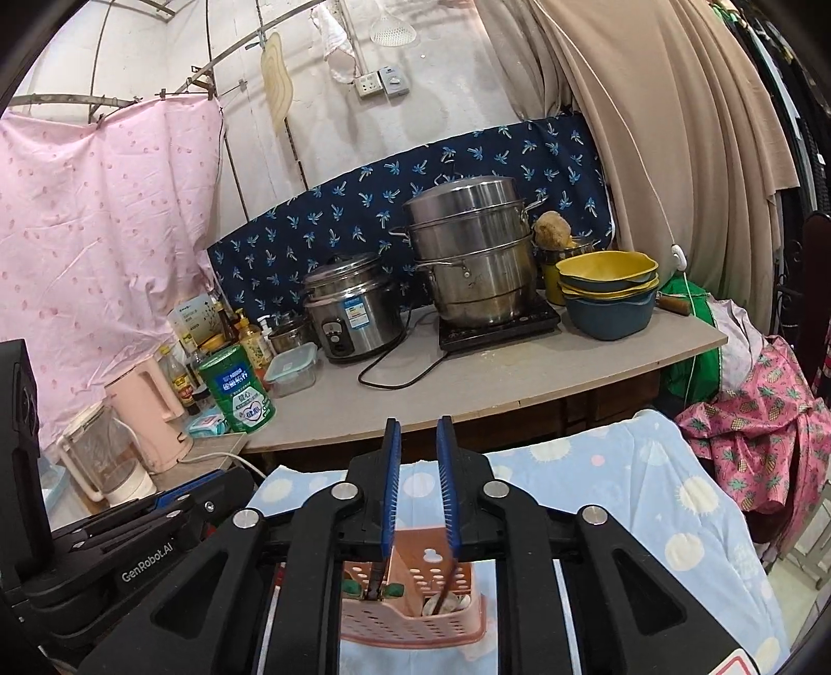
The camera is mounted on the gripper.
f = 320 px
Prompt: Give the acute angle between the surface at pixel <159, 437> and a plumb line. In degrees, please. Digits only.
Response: 3

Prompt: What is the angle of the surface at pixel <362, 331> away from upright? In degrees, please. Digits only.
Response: 1

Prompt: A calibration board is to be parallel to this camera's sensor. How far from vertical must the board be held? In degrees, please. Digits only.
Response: 24

